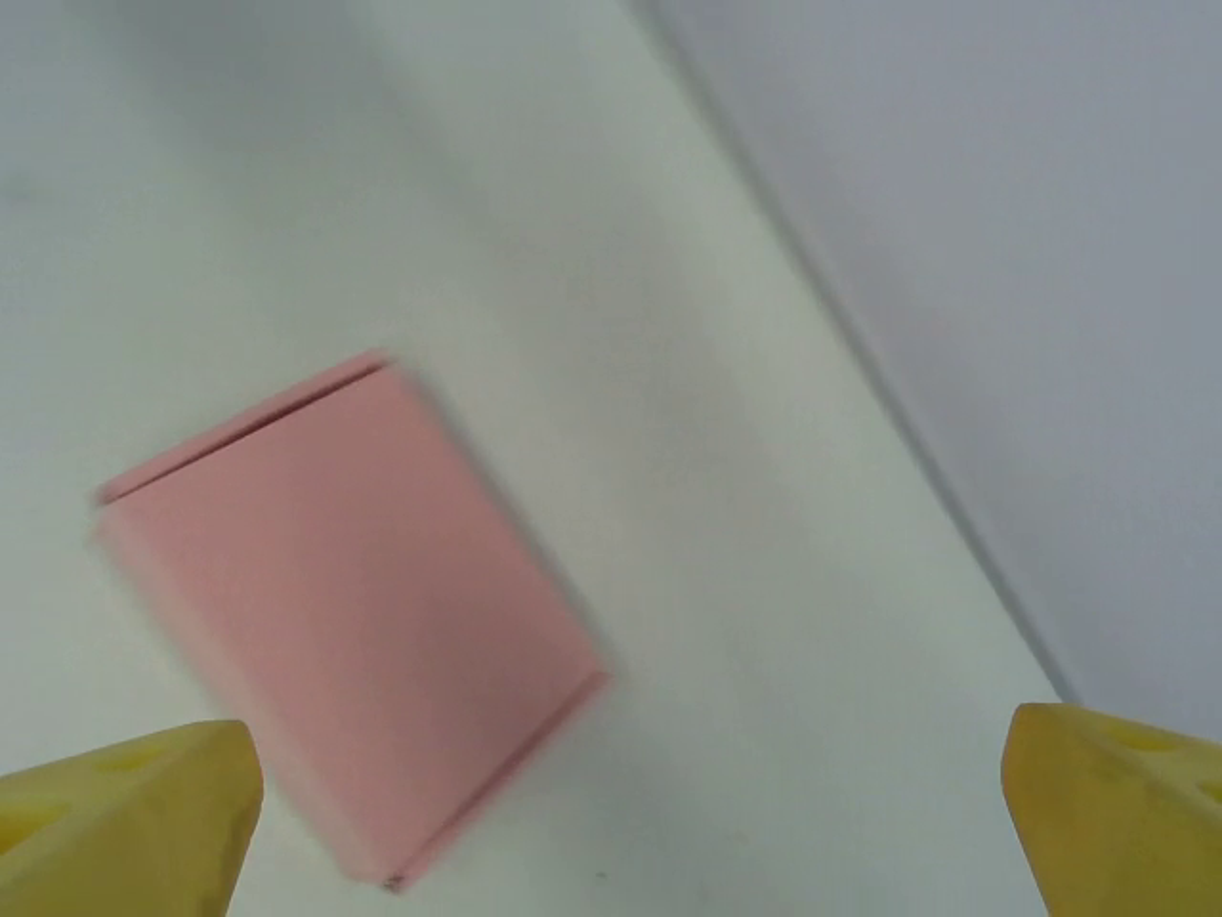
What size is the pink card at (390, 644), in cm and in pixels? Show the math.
Physical span ≈ 17.4 cm
Opposite edges: (231, 421), (495, 791)
Apparent span = √((495 − 231)² + (791 − 421)²) = 455 px
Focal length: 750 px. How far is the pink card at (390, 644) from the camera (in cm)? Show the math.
Depth = focal length × physical span / apparent span = 750 × 17.4 / 455 = 28.7 cm
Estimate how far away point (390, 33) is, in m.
0.375
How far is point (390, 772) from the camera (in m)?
0.272
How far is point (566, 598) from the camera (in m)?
0.331
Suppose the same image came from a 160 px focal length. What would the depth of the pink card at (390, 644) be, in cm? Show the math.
Depth = focal length × physical span / apparent span = 160 × 17.4 / 455 = 6.1 cm
